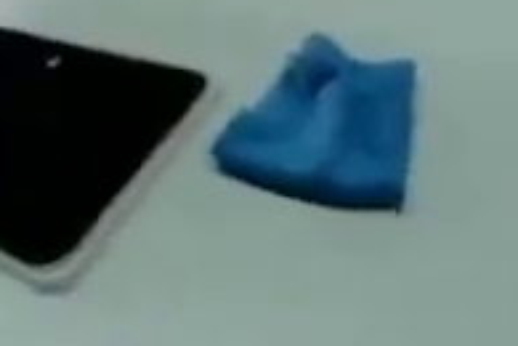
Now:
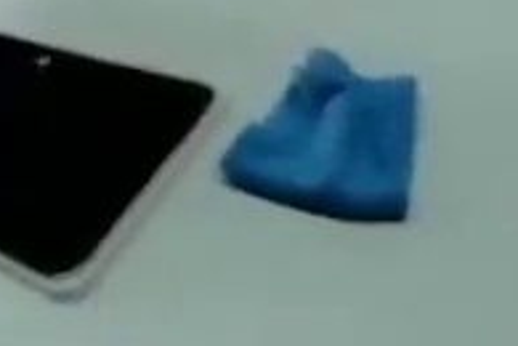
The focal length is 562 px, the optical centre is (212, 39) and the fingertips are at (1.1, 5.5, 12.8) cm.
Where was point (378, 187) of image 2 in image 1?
[371, 174]
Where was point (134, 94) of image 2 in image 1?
[124, 82]
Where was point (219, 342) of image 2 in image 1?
[206, 334]
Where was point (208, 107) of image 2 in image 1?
[200, 95]
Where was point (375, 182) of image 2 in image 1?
[369, 168]
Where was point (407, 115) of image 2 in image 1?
[404, 100]
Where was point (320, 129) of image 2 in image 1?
[313, 115]
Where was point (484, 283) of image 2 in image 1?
[482, 276]
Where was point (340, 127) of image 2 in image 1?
[334, 112]
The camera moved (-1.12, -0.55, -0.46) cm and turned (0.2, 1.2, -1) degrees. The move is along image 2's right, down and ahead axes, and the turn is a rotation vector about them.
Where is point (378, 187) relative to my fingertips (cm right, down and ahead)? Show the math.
Same point in image 1: (371, 174)
Lens distortion: too large to triangulate
Estimated depth ≈ 25.6 cm
Right of the camera ≈ 8.0 cm
Down from the camera ≈ 7.1 cm
Offset = (right, down, depth) − fingertips = (8.0, 7.1, 25.6) − (1.1, 5.5, 12.8) = (6.9, 1.6, 12.8) cm
Between the fingers? no
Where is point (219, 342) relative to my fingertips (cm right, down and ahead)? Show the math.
Same point in image 1: (206, 334)
Lens distortion: significant, but it mostly cancels in the depth
With the camera's turn undone = (206, 334) rotated by (-0.2, -1.2, 1) degrees = (189, 336)
Disparity in x = 189 − 219 = -30 px
Pixels from centre = 189 − 212 = -23 px
Depth = (focal length × move right − pixels from centre × move ahead) ÷ disparity = (562 × (-1.12) − (-23) × (-0.46)) ÷ (-30) = (-629.44 − 10.58) ÷ (-30) = -640.02 ÷ (-30) = 21.3 cm
Right of the camera ≈ 0.3 cm
Down from the camera ≈ 12.8 cm
Offset = (right, down, depth) − fingertips = (0.3, 12.8, 21.3) − (1.1, 5.5, 12.8) = (-0.8, 7.3, 8.5) cm
Between the fingers? no
